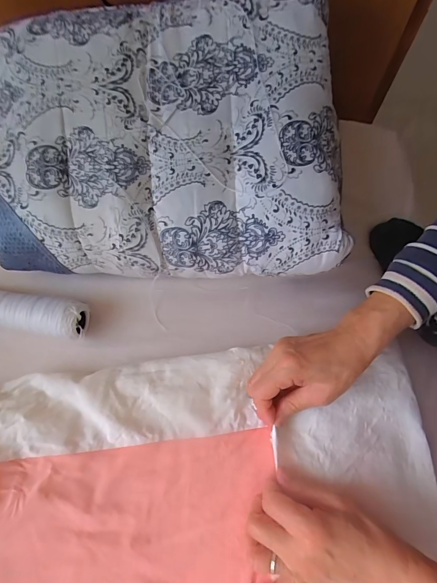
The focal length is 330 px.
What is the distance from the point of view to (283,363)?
0.278 metres

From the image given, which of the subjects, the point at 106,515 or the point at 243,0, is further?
the point at 243,0

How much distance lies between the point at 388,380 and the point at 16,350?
39.5 cm

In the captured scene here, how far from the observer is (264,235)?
294mm

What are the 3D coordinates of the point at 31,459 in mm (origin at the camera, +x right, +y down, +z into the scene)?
(-179, 160, 297)

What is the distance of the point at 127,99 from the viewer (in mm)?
310

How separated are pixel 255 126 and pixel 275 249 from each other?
10.8 cm

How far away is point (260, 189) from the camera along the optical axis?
28.8 cm

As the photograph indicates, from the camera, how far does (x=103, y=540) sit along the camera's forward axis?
27.2cm

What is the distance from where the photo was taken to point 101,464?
296 millimetres

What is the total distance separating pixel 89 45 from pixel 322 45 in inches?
8.40

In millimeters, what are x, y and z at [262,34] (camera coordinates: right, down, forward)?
(39, -225, 307)

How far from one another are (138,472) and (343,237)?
0.951 ft

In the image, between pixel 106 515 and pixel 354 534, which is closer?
pixel 354 534

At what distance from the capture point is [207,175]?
0.967 ft

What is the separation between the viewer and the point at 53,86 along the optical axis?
31.4 cm

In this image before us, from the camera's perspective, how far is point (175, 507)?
0.288 metres

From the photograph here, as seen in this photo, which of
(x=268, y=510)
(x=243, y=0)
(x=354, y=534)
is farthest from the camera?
(x=243, y=0)

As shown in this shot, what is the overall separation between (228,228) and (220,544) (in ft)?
0.929

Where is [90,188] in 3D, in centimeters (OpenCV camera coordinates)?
(-11.5, -9.2, 29.9)

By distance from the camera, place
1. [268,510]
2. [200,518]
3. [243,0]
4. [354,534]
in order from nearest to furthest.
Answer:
[354,534] → [268,510] → [200,518] → [243,0]

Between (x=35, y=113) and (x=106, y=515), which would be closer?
(x=106, y=515)

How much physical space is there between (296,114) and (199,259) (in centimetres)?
15.0
